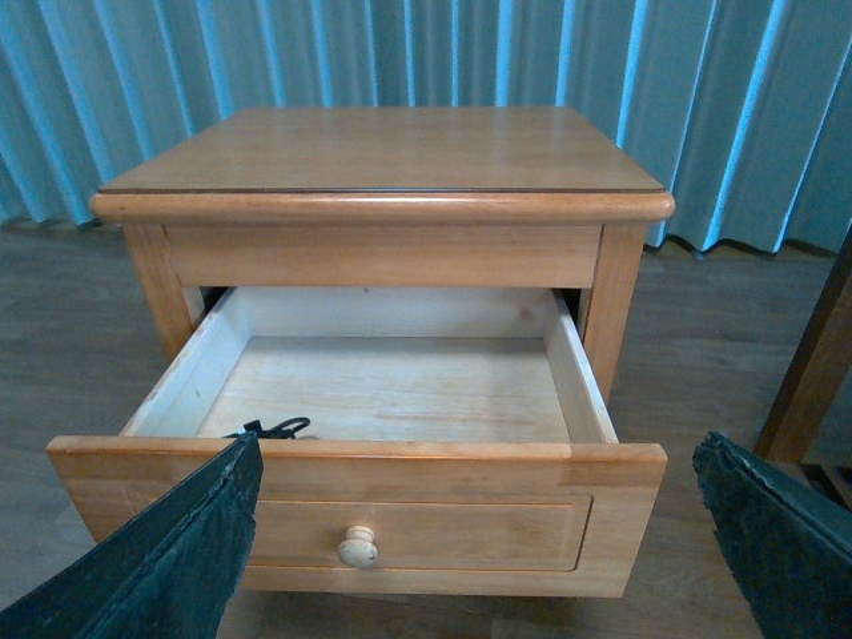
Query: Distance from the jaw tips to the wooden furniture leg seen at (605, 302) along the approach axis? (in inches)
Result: 13.8 inches
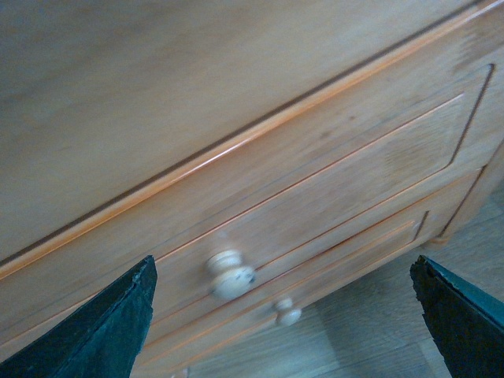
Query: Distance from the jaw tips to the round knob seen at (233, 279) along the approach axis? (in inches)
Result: 1.4 inches
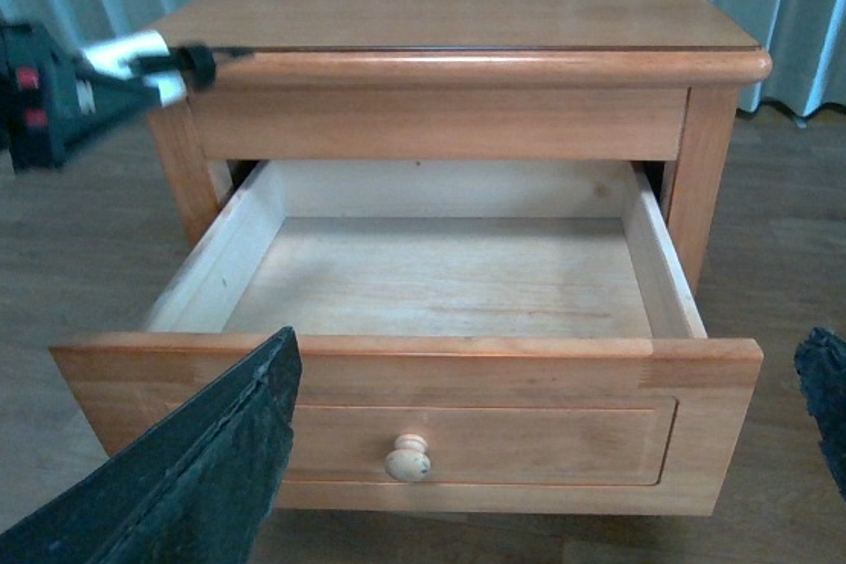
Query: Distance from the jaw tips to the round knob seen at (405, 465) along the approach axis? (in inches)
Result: 5.4 inches
